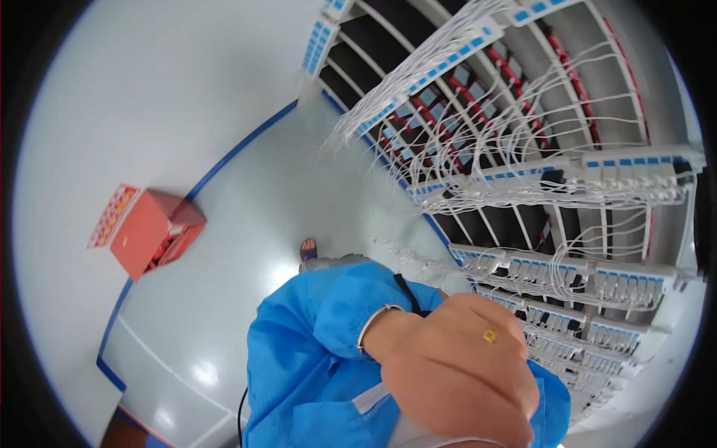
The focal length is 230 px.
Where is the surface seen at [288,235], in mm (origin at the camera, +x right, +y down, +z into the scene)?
(-418, 59, 1238)

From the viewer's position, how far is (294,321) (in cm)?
26.5

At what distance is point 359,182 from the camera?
1.273 m

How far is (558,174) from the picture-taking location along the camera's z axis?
401 mm

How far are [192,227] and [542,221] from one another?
5.042 feet

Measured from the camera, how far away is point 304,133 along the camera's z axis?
1.192 metres

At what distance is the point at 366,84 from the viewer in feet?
2.433

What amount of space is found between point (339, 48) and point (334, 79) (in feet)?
0.613

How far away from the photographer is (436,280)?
1.566 metres

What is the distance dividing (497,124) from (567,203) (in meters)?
0.320

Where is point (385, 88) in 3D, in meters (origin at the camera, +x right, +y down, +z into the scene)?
(0.054, -0.345, 0.507)

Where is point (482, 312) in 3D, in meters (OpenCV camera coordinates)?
(0.069, 0.050, 0.112)

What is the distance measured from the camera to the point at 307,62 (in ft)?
2.408

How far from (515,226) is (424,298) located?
61.0 centimetres

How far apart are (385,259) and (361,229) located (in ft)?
0.864

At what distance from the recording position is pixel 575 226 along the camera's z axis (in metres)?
0.587

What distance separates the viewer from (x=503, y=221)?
808mm
